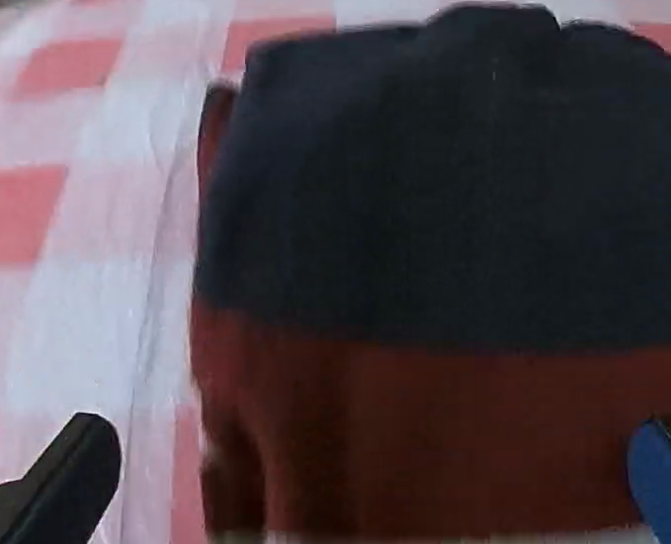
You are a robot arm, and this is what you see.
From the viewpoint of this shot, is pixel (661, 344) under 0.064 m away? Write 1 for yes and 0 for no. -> 0
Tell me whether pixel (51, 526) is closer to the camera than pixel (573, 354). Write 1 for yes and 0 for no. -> 1
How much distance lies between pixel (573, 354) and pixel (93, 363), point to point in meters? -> 0.131 m.
